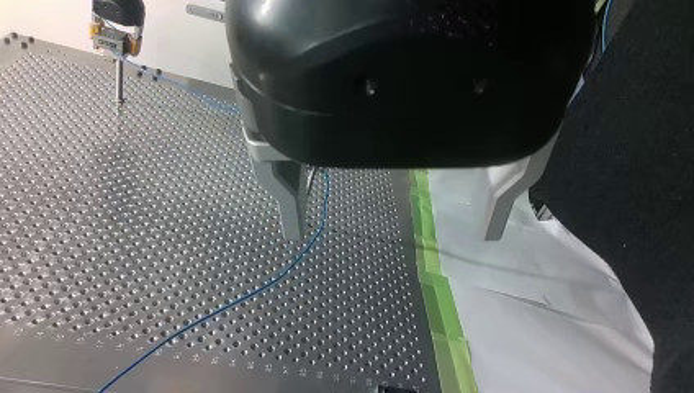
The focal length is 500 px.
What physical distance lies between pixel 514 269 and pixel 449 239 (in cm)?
12.5

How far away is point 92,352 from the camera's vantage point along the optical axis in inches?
20.43

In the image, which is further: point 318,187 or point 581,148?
point 581,148

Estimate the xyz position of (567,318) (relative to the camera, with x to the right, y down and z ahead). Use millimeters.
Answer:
(345, 171, 804)

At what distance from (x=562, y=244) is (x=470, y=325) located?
38.8cm

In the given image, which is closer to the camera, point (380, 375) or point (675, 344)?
point (380, 375)

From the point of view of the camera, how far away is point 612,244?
3.136ft

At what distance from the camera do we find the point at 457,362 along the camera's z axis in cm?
65.4

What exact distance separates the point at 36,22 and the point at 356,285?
89.6cm

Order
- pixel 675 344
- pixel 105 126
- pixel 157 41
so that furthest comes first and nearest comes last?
pixel 157 41 → pixel 105 126 → pixel 675 344

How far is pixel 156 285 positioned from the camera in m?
0.608

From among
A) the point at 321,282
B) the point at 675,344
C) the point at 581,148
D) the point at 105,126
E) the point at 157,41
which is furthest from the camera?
the point at 157,41

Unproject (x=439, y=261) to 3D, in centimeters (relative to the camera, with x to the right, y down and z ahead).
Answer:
(14.1, 8.0, 80.9)

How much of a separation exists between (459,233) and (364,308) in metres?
0.298

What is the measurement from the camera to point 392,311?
690 mm

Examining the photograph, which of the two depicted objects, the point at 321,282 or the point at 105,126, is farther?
the point at 105,126

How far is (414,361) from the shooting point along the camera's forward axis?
63.5cm

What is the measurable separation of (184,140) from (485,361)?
603mm

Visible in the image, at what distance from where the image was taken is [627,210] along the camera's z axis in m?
0.923

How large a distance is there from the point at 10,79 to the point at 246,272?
0.568 meters

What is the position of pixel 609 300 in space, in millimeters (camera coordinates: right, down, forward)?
(453, 156, 881)

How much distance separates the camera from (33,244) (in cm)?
60.2

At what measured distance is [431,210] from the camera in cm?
91.9
